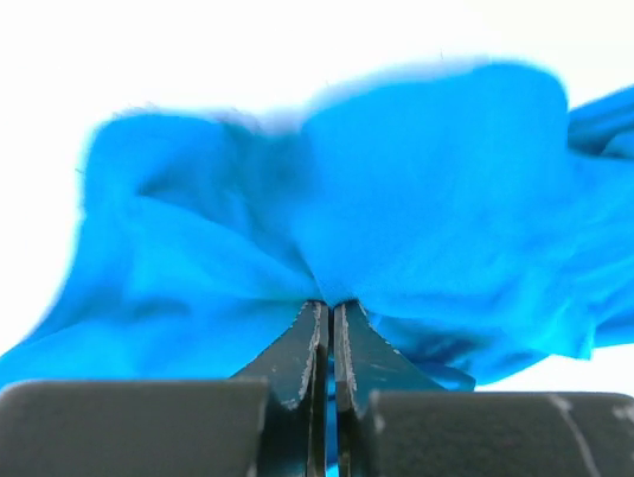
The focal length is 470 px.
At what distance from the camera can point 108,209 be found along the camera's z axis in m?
0.241

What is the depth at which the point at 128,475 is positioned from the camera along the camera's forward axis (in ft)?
0.103

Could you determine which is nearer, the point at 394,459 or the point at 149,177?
the point at 394,459

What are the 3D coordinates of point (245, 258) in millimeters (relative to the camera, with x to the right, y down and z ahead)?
(-35, 10, 232)

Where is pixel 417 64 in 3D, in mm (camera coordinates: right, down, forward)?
(54, -93, 246)

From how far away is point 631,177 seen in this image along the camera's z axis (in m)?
0.249

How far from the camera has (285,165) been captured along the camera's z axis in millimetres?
242

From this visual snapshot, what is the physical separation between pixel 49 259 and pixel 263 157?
132 millimetres

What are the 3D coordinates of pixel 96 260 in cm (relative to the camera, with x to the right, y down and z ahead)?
(-11.6, 1.2, 24.9)

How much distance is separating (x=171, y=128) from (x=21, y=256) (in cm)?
11.2

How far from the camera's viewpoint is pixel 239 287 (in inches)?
9.39

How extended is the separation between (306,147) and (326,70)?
0.043 m

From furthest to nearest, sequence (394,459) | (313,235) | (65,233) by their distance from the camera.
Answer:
(65,233), (313,235), (394,459)

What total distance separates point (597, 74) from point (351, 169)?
15.2cm

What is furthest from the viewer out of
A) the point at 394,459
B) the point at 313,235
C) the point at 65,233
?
the point at 65,233

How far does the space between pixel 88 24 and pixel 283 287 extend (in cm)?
16.3

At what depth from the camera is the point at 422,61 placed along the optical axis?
0.805 feet

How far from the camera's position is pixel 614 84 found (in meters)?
0.253

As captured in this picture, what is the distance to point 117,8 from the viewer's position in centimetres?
23.3

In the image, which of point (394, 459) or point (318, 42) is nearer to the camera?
point (394, 459)

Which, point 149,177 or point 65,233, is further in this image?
point 65,233

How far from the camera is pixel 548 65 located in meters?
0.249

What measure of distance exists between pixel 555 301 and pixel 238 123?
0.678ft
